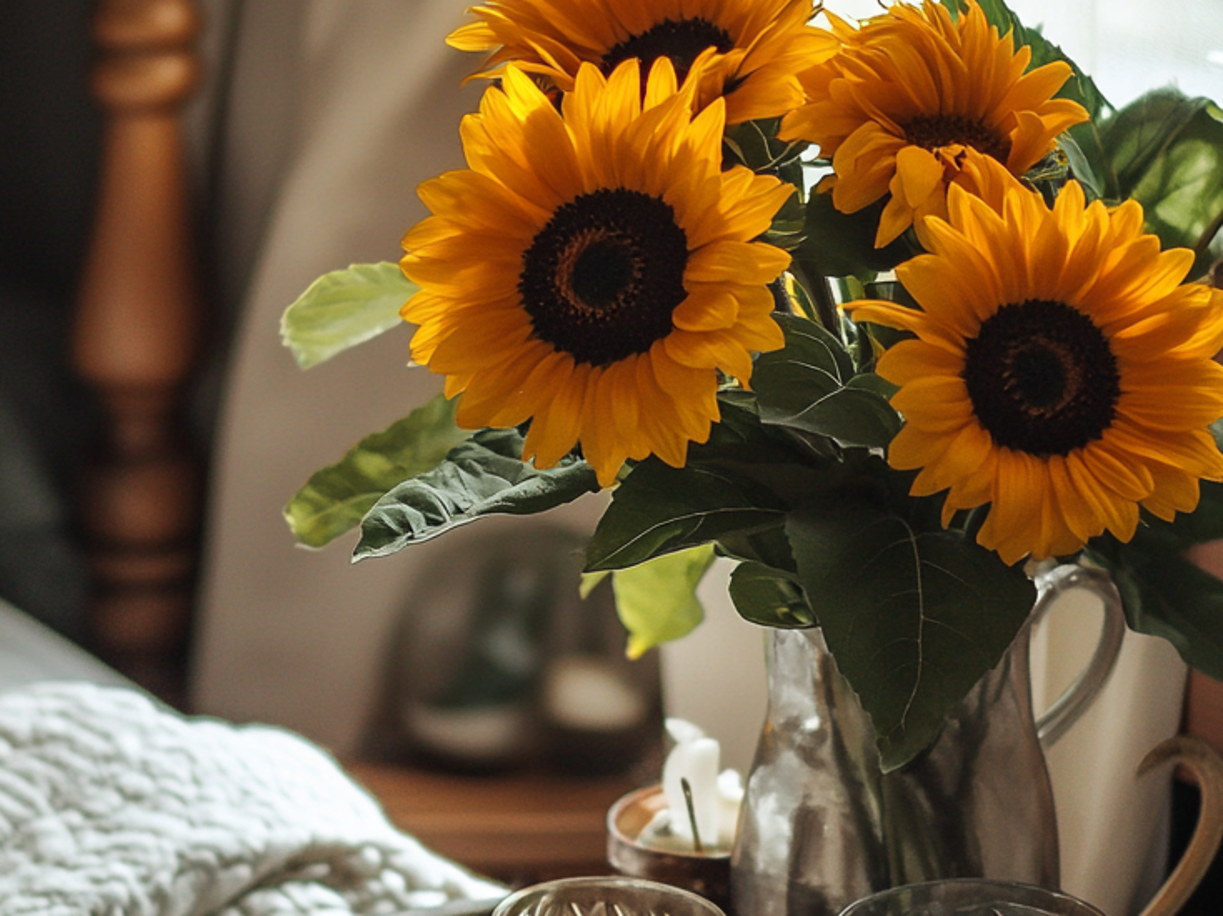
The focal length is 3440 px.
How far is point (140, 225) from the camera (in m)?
1.956
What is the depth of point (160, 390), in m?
1.989
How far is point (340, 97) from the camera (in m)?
1.921
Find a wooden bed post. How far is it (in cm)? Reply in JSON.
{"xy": [145, 132], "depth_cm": 194.1}
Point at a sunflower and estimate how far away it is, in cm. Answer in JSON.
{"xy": [595, 265], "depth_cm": 99.2}
